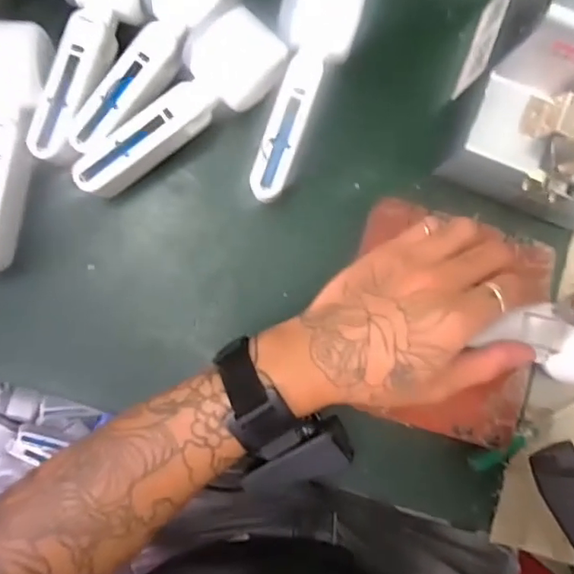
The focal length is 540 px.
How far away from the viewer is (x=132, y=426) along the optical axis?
1.075 ft

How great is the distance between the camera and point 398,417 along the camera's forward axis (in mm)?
363

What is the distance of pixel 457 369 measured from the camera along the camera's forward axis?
326 mm

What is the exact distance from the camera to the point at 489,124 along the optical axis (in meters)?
0.33

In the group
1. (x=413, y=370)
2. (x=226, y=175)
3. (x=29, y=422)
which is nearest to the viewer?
(x=413, y=370)

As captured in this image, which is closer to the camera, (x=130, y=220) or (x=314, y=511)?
(x=130, y=220)

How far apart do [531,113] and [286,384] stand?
0.731ft

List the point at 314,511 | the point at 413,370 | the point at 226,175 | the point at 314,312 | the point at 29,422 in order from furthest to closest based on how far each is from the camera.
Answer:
the point at 29,422 → the point at 314,511 → the point at 226,175 → the point at 314,312 → the point at 413,370

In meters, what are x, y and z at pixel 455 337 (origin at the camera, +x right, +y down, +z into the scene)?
(0.094, 0.028, 0.303)

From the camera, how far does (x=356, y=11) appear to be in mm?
352

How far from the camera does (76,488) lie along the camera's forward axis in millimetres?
318

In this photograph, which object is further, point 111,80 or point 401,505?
point 401,505

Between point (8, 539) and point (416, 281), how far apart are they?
267mm

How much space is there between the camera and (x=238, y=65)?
1.186 feet

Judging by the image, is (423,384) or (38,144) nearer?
(423,384)

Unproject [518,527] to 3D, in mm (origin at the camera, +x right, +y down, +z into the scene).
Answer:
(168, 174, 403)

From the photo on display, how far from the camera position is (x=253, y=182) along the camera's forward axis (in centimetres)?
36.5

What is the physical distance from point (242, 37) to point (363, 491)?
0.33 metres

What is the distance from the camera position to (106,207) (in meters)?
0.40

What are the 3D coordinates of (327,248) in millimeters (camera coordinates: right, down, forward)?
(31, -29, 406)

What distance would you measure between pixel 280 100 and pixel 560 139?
0.18 metres

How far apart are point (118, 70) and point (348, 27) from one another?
158 millimetres

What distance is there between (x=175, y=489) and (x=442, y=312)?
0.18m
